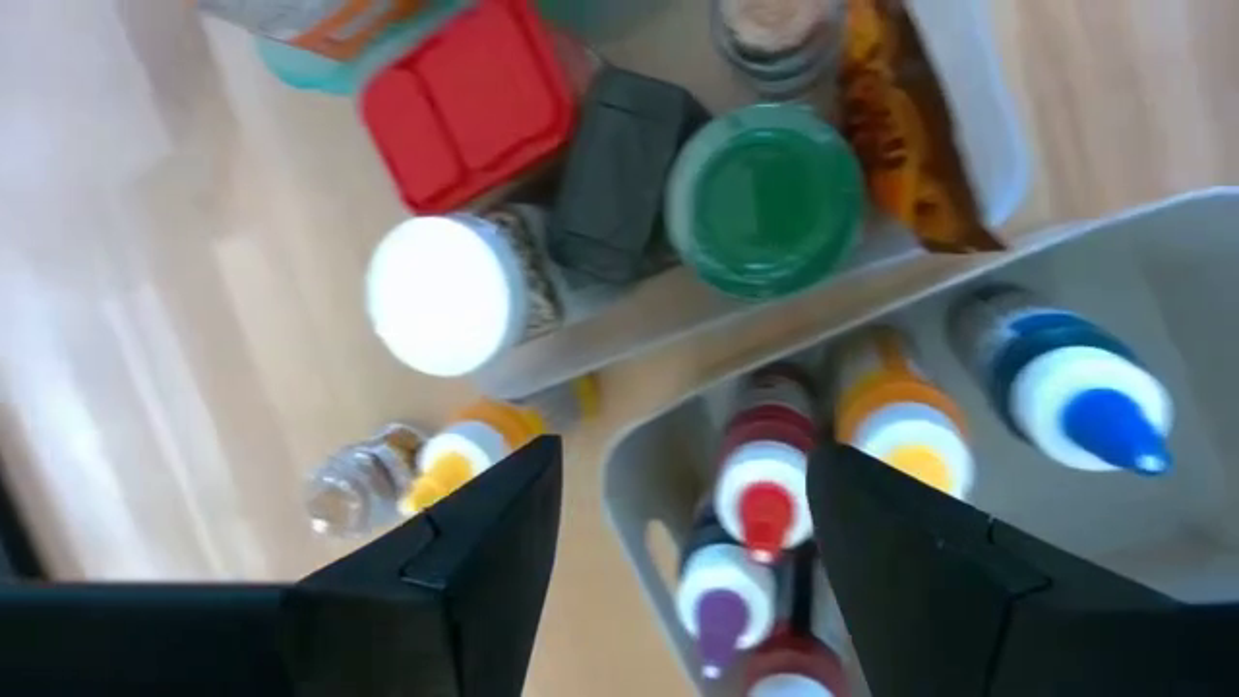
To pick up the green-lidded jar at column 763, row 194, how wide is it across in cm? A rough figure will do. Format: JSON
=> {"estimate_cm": 5}
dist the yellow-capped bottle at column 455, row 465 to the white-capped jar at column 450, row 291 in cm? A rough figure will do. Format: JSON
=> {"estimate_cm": 6}
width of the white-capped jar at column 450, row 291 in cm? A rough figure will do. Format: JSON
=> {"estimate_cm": 5}
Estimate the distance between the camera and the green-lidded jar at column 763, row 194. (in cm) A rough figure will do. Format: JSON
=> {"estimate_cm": 14}
